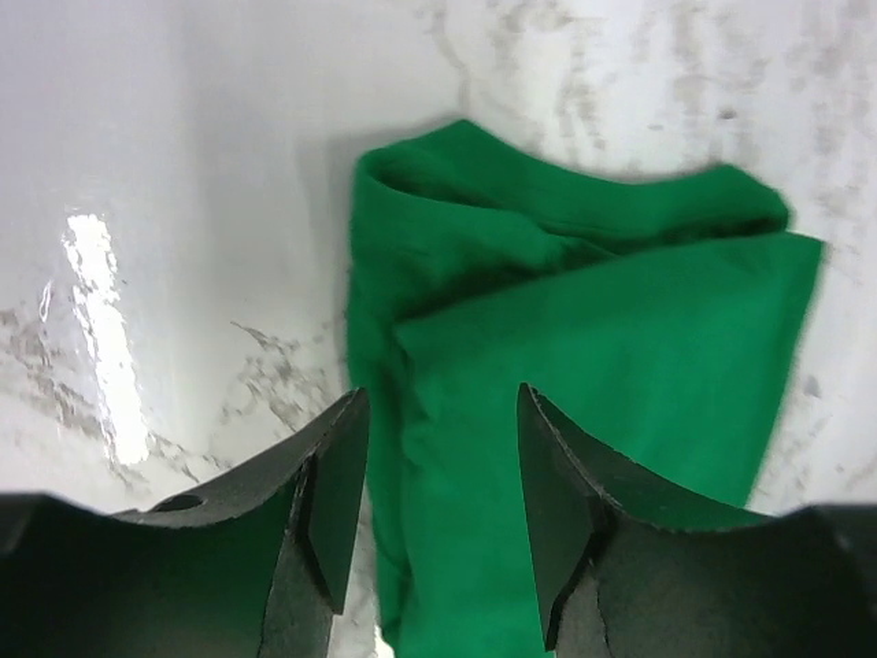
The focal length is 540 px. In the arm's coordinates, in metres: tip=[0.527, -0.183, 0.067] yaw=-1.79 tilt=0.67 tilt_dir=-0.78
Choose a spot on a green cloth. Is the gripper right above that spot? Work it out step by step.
Green cloth: at (647, 302)
Spot straight below the gripper: (414, 370)
Gap right in the image: about 0.087 m
Gap up in the image: about 0.013 m
Image right, in the arm's axes = (cos(yaw), sin(yaw)) = (cos(-1.79), sin(-1.79)) = (-0.217, -0.976)
Image up, in the arm's axes = (-sin(yaw), cos(yaw)) = (0.976, -0.217)
Move = gap right * image right + gap up * image up = 0.087 * (-0.217, -0.976) + 0.013 * (0.976, -0.217) = (-0.006, -0.088) m
New position = tip + move = (0.527, -0.183) + (-0.006, -0.088) = (0.521, -0.271) m
Length of the move = sqrt((-0.006)^2 + (-0.088)^2) = 0.088 m
Lined up (within 0.02 m)? 0.088 >= 0.02, so no
